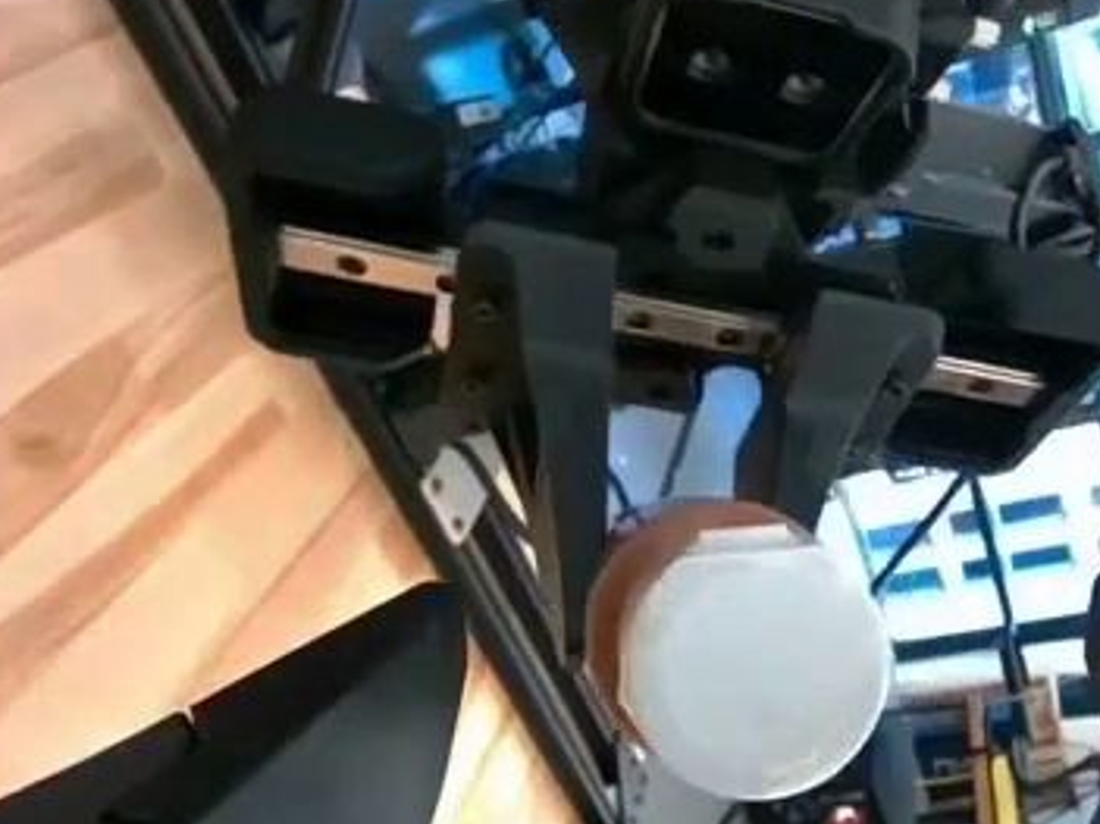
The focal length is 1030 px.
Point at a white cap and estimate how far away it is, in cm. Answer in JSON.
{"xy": [756, 650], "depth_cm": 10.1}
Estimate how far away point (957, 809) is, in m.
3.625
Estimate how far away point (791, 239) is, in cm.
21.4
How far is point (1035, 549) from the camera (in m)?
4.459
